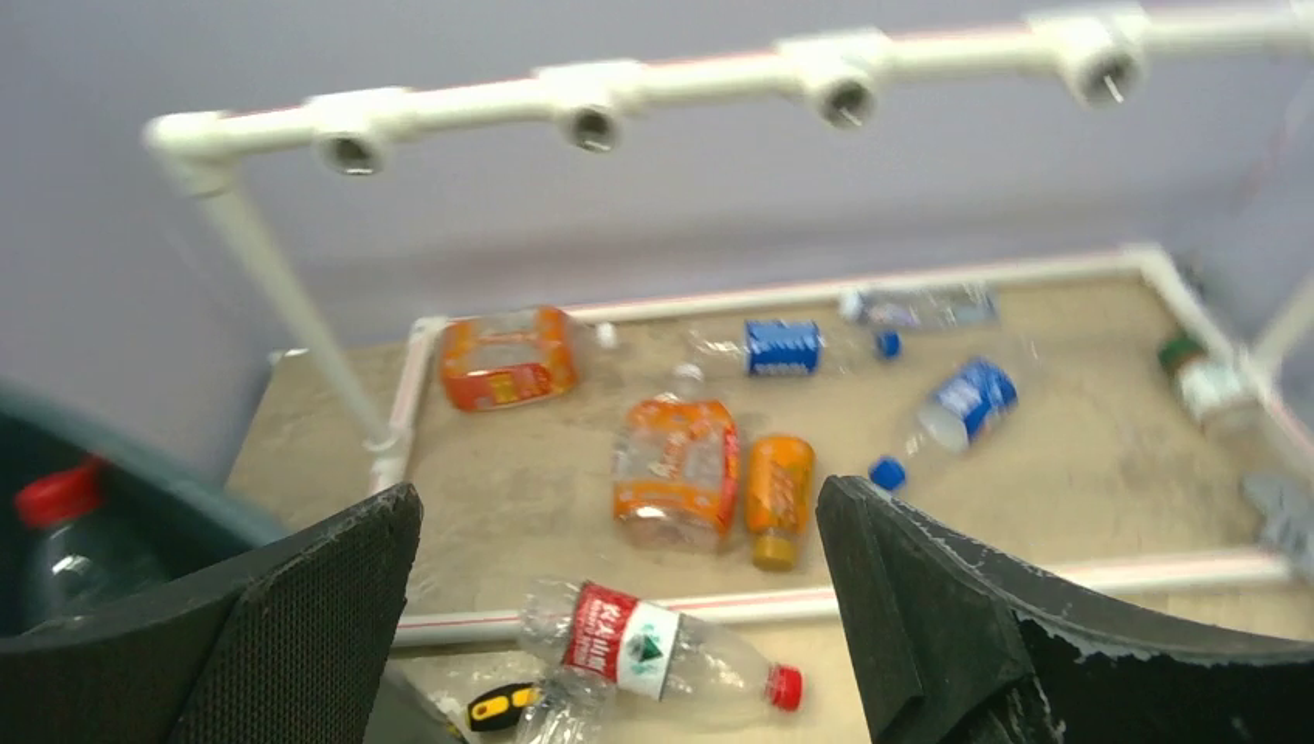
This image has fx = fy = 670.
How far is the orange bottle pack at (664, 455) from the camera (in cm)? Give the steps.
Actual size ≈ 11.6 cm
Edges: (616, 452), (738, 462)
Size in pixels = √((738 - 616)² + (462 - 452)²) = 122 px
Depth = focal length × actual size / size in pixels = 670 × 11.6 / 122 = 63.7 cm
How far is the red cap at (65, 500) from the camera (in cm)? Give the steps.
Actual size ≈ 2.7 cm
Edges: (53, 473), (73, 518)
Size in pixels = √((73 - 53)² + (518 - 473)²) = 49 px
Depth = focal length × actual size / size in pixels = 670 × 2.7 / 49 = 36.9 cm
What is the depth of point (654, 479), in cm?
60.8
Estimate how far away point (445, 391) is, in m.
0.716
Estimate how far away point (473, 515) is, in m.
0.670
